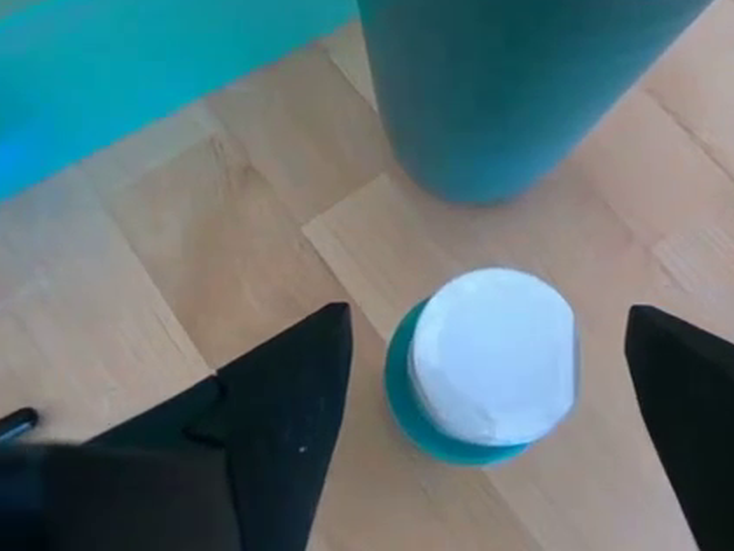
- how far do I still have to push forward to be even with the teal cup near x=512, y=42
- That'd be 0.9 cm.
- In tool terms, how much left/right and up/down until the tool tip points at the teal cup near x=512, y=42?
- 0.2 cm right and 5.2 cm up, then it's aligned.
